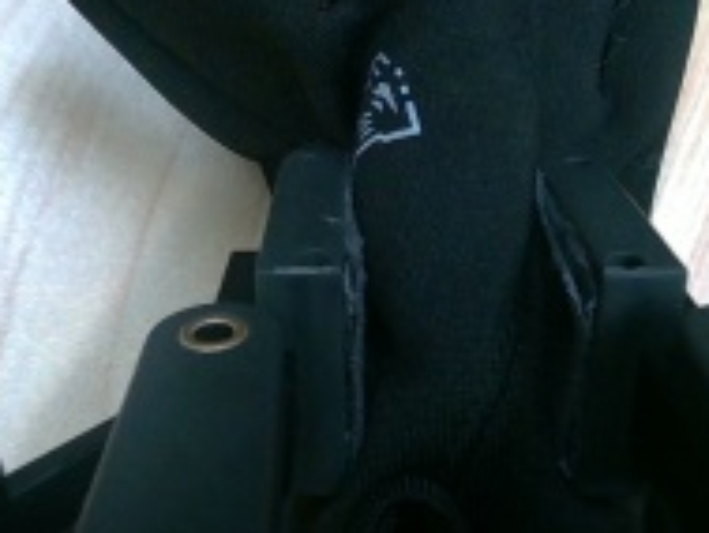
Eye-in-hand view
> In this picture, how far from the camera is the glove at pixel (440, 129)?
3.9 in
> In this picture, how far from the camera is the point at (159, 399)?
2.7 in
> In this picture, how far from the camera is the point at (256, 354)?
2.9 in
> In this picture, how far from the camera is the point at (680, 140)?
6.1 in
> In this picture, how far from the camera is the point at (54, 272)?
4.9 in
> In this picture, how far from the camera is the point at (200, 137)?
5.4 in
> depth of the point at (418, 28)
4.1 in
